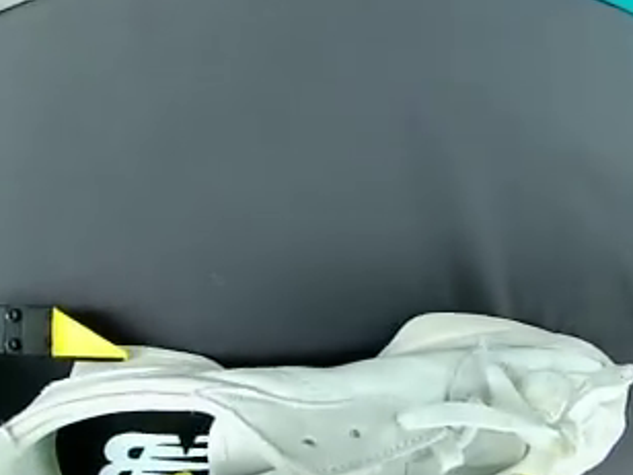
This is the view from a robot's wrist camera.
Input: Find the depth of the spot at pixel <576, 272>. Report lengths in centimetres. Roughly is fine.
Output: ~22 centimetres.
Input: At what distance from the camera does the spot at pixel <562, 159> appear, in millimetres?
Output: ~233 millimetres.
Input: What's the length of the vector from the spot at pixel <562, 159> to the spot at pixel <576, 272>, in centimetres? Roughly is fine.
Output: ~7 centimetres.
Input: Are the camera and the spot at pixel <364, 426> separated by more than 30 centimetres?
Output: No.
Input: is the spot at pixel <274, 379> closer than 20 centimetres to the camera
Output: Yes.
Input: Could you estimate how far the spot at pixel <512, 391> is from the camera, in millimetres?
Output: ~152 millimetres.
